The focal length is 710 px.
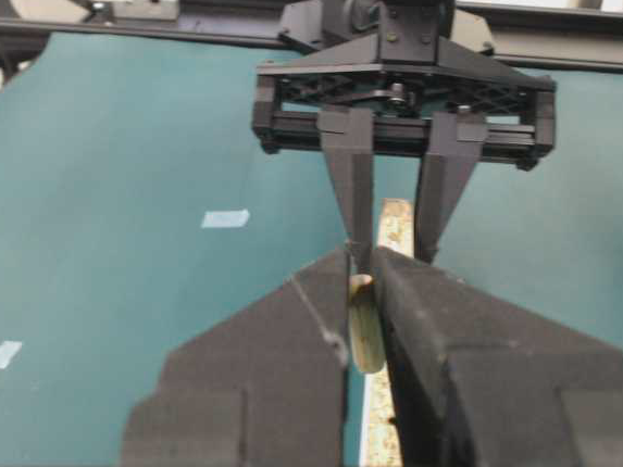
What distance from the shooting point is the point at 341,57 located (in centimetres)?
33.3

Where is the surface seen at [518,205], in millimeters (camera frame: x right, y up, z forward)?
(126, 17, 433)

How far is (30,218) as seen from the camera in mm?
447

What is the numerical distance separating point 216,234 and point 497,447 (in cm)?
35.9

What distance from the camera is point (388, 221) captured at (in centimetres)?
32.7

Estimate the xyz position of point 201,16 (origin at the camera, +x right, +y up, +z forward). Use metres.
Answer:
(-0.119, 0.234, 0.766)

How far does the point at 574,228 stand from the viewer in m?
0.406

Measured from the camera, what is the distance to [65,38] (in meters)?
0.788

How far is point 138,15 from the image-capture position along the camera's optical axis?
30.12 inches

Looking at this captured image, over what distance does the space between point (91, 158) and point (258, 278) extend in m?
0.220

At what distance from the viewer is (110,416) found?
0.290 m

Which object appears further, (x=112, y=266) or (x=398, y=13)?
(x=112, y=266)

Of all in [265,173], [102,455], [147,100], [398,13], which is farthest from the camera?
[147,100]

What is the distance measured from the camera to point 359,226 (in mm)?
329

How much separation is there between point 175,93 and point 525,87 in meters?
0.389

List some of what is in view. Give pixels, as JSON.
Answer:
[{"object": "rod", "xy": [363, 331]}]

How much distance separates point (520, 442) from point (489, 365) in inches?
0.50
